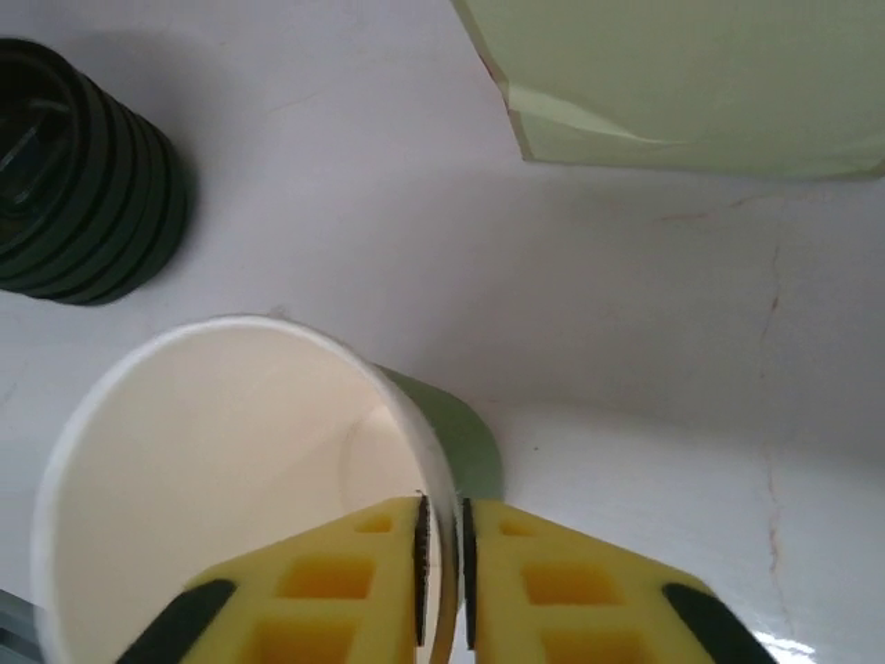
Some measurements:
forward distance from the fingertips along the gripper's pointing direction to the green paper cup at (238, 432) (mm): 43
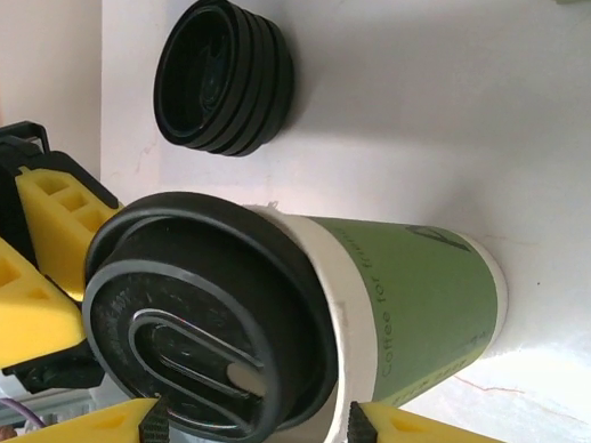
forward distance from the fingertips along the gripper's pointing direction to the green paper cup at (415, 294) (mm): 49
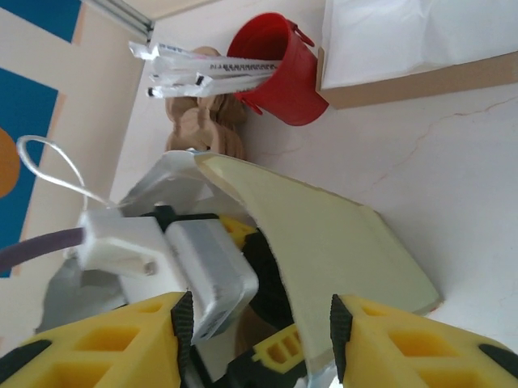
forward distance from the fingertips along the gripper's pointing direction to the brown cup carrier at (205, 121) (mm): 361
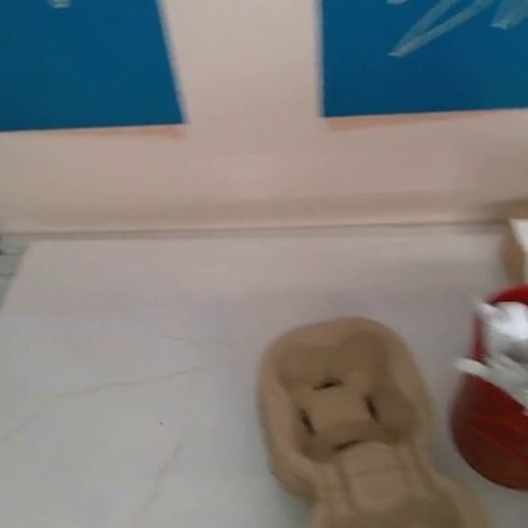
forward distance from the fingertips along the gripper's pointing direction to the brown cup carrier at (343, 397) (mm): 251
